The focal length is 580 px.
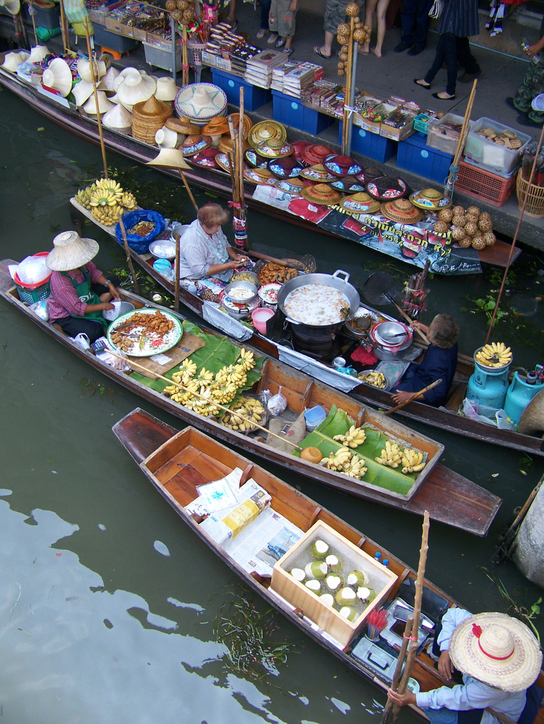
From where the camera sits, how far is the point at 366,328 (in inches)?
254

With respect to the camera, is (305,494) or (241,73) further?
(241,73)

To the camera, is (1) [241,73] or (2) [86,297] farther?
(1) [241,73]

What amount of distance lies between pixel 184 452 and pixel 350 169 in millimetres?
4844

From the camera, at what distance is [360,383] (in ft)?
19.2

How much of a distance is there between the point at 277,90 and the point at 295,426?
5729 mm

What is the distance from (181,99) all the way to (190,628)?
7.56 meters

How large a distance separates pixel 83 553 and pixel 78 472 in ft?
2.96

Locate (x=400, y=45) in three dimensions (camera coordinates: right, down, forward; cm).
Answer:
(220, -544, 996)

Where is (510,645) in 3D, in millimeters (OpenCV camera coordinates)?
(1410, 1671, 3422)

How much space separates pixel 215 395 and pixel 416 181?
4.69m

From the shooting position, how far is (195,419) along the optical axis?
586cm

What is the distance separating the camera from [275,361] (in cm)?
619

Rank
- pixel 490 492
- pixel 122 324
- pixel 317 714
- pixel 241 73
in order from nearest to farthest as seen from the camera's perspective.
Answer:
pixel 317 714 → pixel 490 492 → pixel 122 324 → pixel 241 73

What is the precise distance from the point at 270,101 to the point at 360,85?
154 cm

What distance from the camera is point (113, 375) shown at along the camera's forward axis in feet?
20.6

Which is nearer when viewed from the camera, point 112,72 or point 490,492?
point 490,492

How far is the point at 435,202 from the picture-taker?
7.64 metres

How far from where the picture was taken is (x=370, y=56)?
32.6 feet

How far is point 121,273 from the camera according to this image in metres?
7.86

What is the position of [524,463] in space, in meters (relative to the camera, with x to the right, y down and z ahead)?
(2.58, 1.04, 5.93)

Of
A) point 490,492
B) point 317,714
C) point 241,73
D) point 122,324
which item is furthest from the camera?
point 241,73

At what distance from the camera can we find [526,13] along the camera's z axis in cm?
911
